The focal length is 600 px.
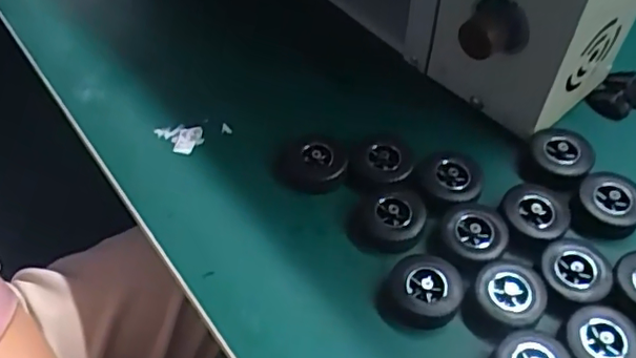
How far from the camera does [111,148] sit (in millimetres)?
384

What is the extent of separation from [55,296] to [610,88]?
0.417m

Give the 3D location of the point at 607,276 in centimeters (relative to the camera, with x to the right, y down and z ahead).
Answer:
(15.0, 5.1, 31.8)

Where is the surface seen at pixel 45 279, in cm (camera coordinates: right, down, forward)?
(-20.6, 7.6, 44.9)

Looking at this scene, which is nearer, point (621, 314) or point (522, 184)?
point (621, 314)

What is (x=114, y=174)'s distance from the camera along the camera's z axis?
374mm

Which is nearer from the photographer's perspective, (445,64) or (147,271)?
(445,64)

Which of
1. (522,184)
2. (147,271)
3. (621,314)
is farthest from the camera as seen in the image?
(147,271)

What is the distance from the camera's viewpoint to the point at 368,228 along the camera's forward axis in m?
0.346

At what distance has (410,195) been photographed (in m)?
0.348

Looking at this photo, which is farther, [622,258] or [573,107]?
[573,107]

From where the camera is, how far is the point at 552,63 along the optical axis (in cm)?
33.9

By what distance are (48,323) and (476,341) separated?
305mm

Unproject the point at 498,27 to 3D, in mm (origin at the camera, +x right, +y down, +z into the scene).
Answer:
(99, -83, 332)

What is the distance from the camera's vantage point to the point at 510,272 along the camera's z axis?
1.062ft

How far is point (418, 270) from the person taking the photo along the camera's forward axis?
31.9cm

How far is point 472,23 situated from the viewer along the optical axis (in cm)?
34.2

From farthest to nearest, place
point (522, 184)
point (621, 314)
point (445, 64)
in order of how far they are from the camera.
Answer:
point (445, 64) > point (522, 184) > point (621, 314)

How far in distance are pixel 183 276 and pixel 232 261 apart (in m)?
0.029

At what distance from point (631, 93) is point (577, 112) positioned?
3.5cm

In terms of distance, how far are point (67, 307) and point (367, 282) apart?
9.24 inches

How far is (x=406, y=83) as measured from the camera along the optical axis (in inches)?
17.75

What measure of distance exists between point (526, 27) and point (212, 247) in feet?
0.705
